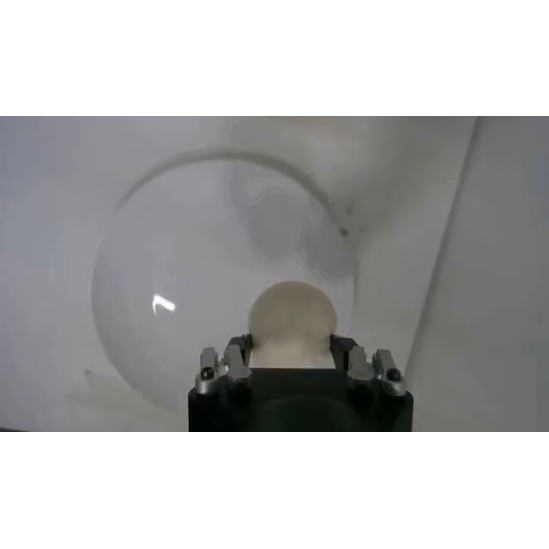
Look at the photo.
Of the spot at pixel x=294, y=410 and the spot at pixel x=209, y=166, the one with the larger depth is the spot at pixel x=209, y=166.
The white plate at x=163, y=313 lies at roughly 34.7 cm from the camera.
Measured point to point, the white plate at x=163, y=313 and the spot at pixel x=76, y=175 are 19.1 cm apart.
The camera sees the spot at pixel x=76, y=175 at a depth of 33.2 cm.
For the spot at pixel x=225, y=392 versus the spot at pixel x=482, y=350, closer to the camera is the spot at pixel x=225, y=392.
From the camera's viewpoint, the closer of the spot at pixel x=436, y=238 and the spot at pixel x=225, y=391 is the spot at pixel x=225, y=391.
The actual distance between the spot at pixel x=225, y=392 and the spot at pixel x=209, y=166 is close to 26.8 cm.
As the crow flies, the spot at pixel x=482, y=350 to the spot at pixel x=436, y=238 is 15.8 cm.
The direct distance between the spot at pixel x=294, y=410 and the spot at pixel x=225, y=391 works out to 3.8 cm.
